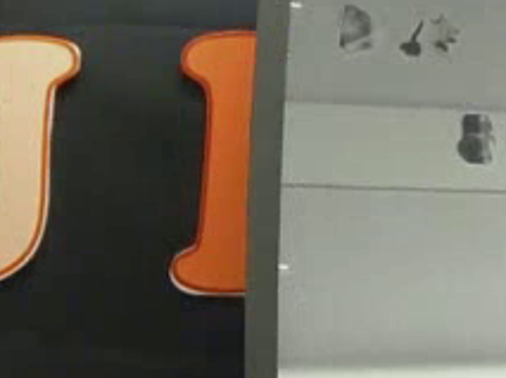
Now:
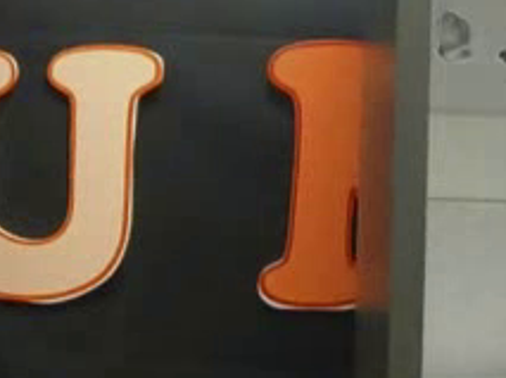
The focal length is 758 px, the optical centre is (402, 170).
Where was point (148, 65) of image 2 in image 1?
[66, 55]
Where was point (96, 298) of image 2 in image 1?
[14, 283]
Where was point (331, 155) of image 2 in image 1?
[240, 145]
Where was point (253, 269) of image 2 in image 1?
[165, 255]
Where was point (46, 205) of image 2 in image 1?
out of view
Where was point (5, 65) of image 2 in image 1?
out of view
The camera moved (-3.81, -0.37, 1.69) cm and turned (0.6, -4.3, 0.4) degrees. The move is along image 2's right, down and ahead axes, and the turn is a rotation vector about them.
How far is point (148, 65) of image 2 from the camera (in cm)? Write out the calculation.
In image 1: (66, 55)
Lens distortion: too large to triangulate
Estimated depth ≈ 77.9 cm
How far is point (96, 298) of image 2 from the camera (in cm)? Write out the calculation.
In image 1: (14, 283)
Lens distortion: too large to triangulate
Estimated depth ≈ 74.6 cm
